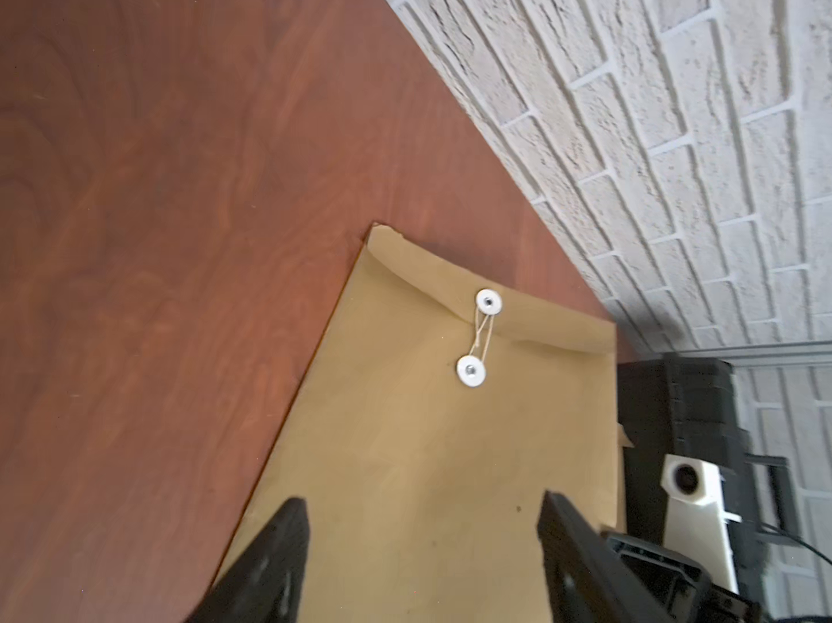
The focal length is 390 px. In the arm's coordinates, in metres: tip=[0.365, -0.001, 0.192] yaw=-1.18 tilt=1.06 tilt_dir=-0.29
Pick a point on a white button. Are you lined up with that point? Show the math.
White button: pixel (469, 366)
Spot straight below the gripper: (183, 455)
Error right in the picture ≈ 0.180 m
Error up in the picture ≈ 0.053 m
Picture right, in the arm's axes = (cos(yaw), sin(yaw)) = (cos(-1.18), sin(-1.18)) = (0.381, -0.925)
Picture up, in the arm's axes = (-sin(yaw), cos(yaw)) = (0.925, 0.381)
Move = error right * picture right + error up * picture up = 0.180 * (0.381, -0.925) + 0.053 * (0.925, 0.381) = (0.118, -0.146) m
New position = tip + move = (0.365, -0.001) + (0.118, -0.146) = (0.483, -0.147) m
Length of the move = sqrt(0.118^2 + (-0.146)^2) = 0.188 m
Lined up (within 0.02 m)? 0.188 >= 0.02, so no
